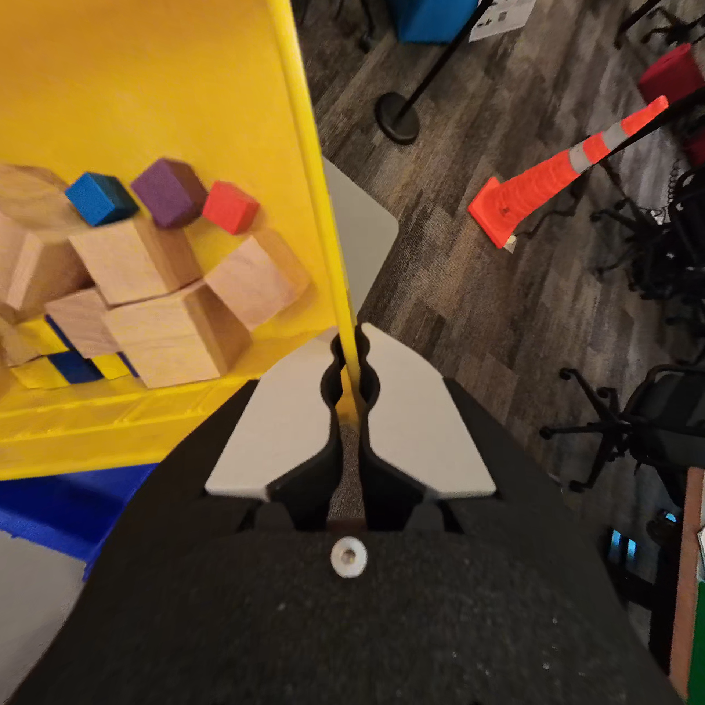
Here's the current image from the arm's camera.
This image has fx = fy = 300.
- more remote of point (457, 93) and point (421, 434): Point (457, 93).
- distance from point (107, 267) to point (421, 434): 17.9 centimeters.
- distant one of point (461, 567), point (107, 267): Point (107, 267).
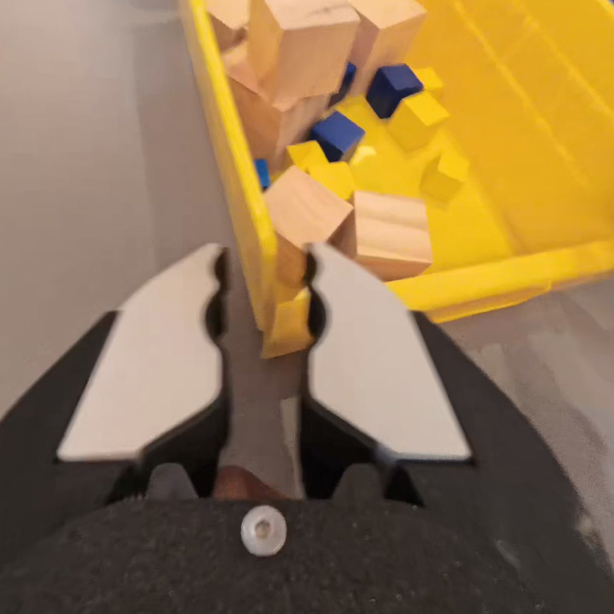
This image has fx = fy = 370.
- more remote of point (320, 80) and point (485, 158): Point (485, 158).
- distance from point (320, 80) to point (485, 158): 14.2 centimeters.
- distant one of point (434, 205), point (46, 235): Point (434, 205).
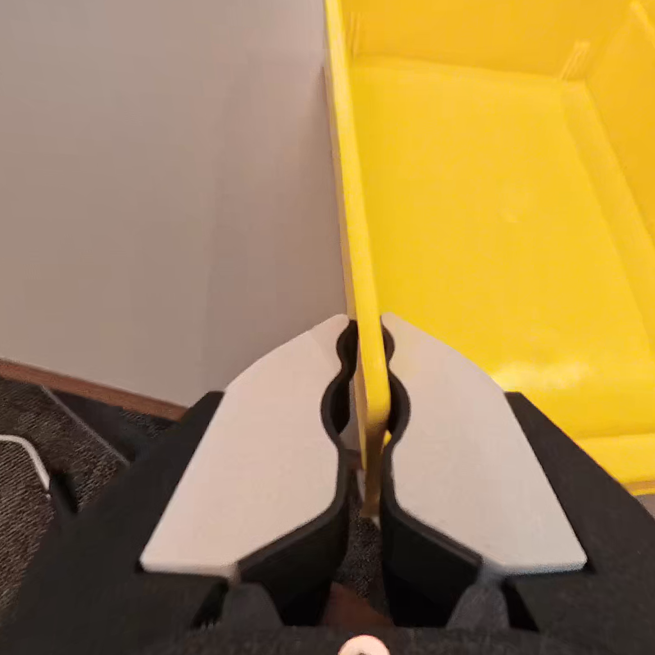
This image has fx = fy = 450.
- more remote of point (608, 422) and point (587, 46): Point (587, 46).
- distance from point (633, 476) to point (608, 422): 7.0 centimeters.
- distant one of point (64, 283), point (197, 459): Point (64, 283).
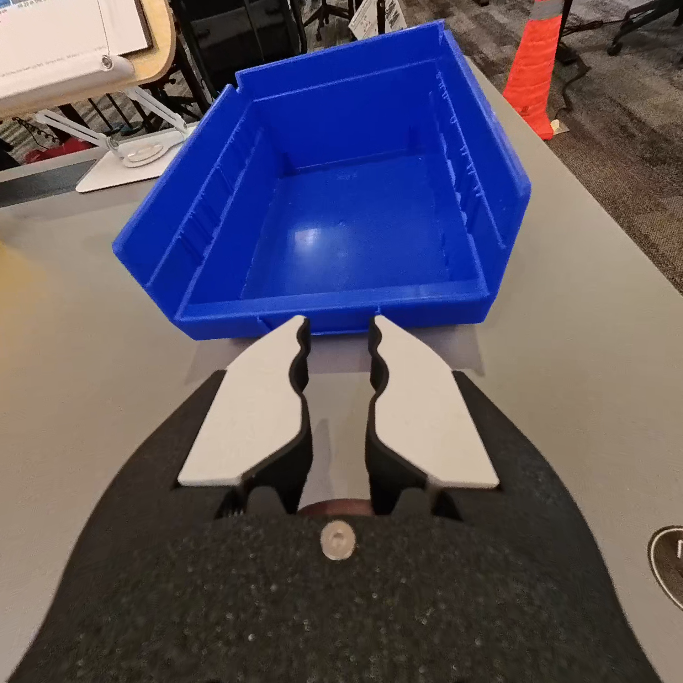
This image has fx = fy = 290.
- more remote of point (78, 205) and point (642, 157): Point (642, 157).
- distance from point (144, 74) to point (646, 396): 56.1 centimeters.
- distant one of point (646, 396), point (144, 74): Point (144, 74).
